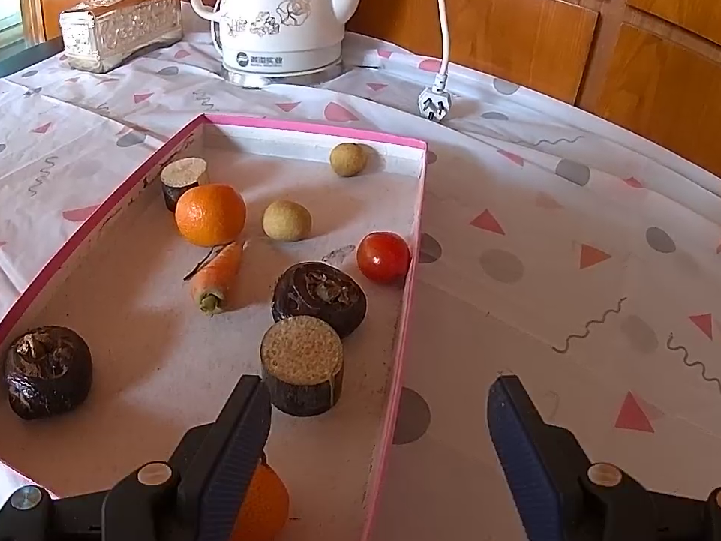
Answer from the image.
(1) Want the pink-rimmed tray near (169, 365) closer to the image centre? Push it from which side, right or left?
Solution: Left
(2) Is `depth(the white kettle) - depth(the red tomato near (381, 256))` negative or positive?
Solution: Positive
